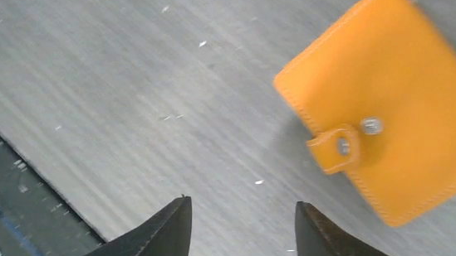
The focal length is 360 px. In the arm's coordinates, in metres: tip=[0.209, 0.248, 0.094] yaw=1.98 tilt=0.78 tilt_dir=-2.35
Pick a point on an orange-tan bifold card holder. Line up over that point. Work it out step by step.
Orange-tan bifold card holder: at (385, 95)
Spot straight below the gripper: (287, 173)
Offset right in the picture ≈ 0.054 m
Offset up in the picture ≈ 0.047 m
Picture right, in the arm's axes = (cos(yaw), sin(yaw)) = (cos(1.98), sin(1.98)) = (-0.398, 0.917)
Picture up, in the arm's axes = (-sin(yaw), cos(yaw)) = (-0.917, -0.398)
Move = offset right × picture right + offset up × picture up = 0.054 × (-0.398, 0.917) + 0.047 × (-0.917, -0.398) = (-0.065, 0.031) m
New position = tip + move = (0.209, 0.248) + (-0.065, 0.031) = (0.144, 0.279) m
Distance to move = √((-0.065)² + 0.031²) = 0.072 m
Already lined up (within 0.02 m)? 0.072 ≥ 0.02, so no
